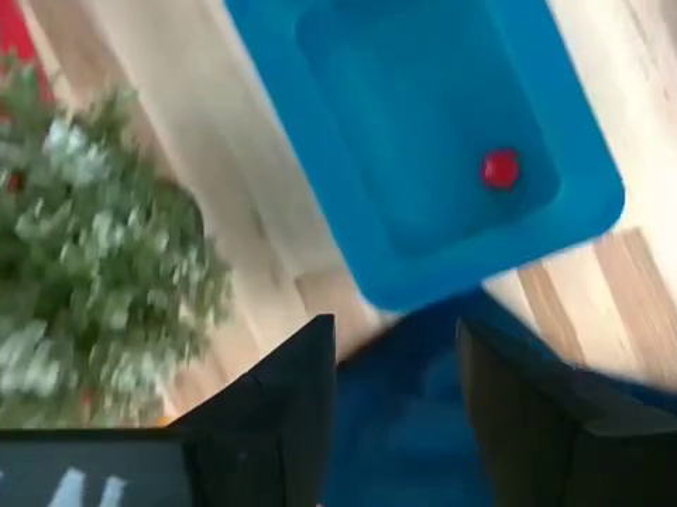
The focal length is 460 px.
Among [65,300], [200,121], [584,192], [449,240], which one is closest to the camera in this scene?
[65,300]

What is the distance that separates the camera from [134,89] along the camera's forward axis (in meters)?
0.305

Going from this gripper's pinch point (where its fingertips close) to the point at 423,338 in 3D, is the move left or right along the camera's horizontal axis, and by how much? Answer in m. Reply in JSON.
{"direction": "right", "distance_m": 0.035}

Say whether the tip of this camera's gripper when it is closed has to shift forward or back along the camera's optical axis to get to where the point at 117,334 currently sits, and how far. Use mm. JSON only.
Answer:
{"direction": "forward", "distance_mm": 59}

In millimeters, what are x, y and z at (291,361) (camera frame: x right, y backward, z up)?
(-8, -79, -18)

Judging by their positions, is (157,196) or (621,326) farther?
(621,326)

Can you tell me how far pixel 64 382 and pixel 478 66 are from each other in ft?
0.801

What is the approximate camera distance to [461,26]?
25.0cm

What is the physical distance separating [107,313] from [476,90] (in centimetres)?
21.5

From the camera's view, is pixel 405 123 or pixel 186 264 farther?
pixel 405 123

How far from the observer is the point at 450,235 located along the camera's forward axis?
0.898 feet

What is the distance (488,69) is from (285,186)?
138 mm

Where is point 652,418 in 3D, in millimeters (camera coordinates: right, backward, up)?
(41, -58, -22)

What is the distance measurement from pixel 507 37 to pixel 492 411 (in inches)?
9.01

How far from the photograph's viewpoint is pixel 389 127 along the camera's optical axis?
270mm

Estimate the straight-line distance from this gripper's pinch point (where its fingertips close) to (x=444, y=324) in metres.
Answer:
0.168

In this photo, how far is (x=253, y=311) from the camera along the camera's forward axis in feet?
1.042

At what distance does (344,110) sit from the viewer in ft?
0.901

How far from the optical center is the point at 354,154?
0.278 meters

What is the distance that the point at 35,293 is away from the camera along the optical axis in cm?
14.5

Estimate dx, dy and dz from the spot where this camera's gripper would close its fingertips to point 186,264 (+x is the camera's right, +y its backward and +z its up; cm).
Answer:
(-7.5, -7.5, 1.5)

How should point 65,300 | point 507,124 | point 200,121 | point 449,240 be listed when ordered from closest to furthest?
point 65,300
point 507,124
point 449,240
point 200,121

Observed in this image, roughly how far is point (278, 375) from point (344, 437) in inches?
10.24

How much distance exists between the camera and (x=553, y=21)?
18.2cm

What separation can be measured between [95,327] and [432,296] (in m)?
0.149

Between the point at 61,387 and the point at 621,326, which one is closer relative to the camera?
the point at 61,387

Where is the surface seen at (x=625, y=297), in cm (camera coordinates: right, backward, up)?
(16.5, -25.5, -2.6)
